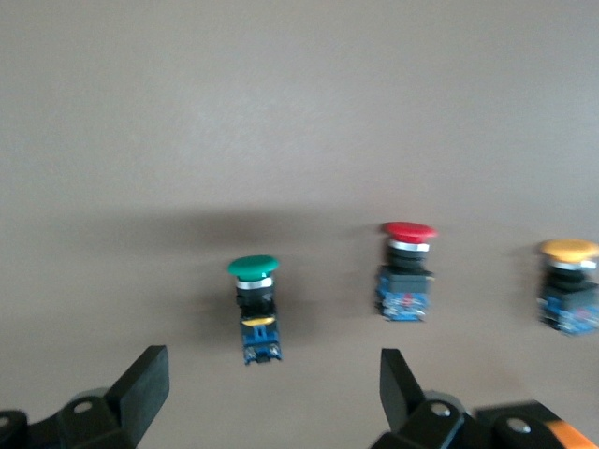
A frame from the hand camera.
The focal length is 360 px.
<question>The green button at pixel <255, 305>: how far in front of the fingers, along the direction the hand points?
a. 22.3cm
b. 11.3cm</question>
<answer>b.</answer>
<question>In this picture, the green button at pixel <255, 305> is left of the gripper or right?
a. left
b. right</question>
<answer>a.</answer>
